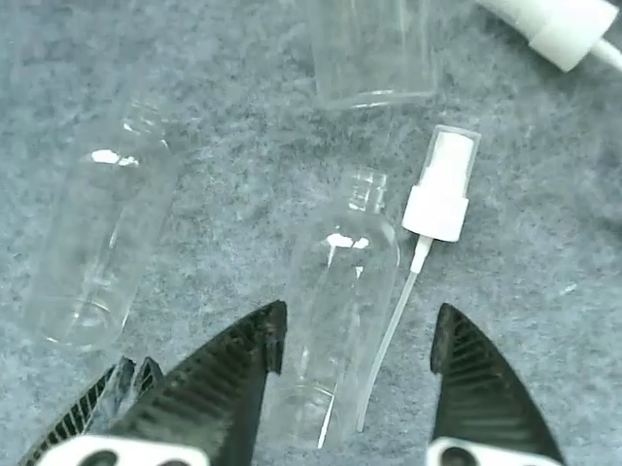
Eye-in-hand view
Along the viewing direction, how far away is the spot at (204, 281)?
21 centimetres

the depth at the spot at (258, 449)?
22 centimetres

Checking: how far is the spot at (531, 222) from my camera right now?
17 centimetres

Checking: how far is the spot at (152, 295) from my camera right now?
21 centimetres

What distance is there between the spot at (324, 397) and the spot at (287, 268)?
7 centimetres

